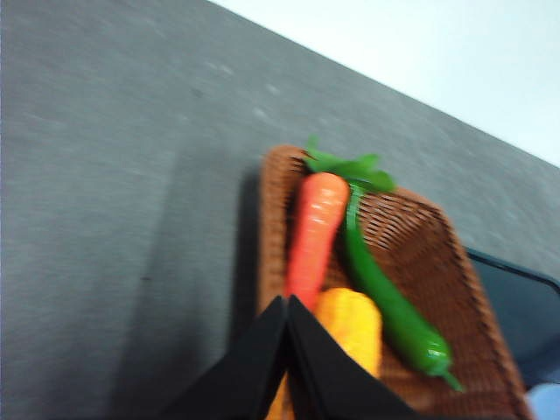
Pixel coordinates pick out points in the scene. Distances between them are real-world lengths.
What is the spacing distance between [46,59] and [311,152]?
0.857 feet

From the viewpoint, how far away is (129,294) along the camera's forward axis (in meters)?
0.258

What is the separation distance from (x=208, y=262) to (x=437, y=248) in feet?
0.693

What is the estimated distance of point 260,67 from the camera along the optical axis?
1.879ft

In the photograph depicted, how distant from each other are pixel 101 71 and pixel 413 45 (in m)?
0.549

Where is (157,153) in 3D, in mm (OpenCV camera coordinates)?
(-120, -50, 356)

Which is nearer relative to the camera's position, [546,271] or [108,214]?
[108,214]

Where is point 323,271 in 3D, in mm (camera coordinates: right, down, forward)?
(24, 46, 296)

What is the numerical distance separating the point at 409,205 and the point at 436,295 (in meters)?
0.088

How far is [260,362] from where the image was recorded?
8.4cm

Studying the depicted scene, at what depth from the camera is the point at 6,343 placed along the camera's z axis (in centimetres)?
20.9

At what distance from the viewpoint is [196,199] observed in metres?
0.342

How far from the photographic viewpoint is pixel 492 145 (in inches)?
32.98

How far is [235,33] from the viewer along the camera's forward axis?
2.013 feet

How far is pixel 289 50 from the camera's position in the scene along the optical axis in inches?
26.38

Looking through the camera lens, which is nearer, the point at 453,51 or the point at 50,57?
the point at 50,57

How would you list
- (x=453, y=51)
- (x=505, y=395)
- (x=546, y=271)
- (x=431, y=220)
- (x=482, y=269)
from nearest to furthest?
(x=505, y=395) < (x=431, y=220) < (x=482, y=269) < (x=546, y=271) < (x=453, y=51)

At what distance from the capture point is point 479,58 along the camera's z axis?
75.0 cm

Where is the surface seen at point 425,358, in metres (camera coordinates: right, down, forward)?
(0.097, 0.107, 0.287)

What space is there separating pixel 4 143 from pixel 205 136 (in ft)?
0.554

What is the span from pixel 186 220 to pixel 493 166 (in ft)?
2.097

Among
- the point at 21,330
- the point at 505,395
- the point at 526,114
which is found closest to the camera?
the point at 21,330

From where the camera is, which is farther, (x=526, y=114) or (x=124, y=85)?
(x=526, y=114)
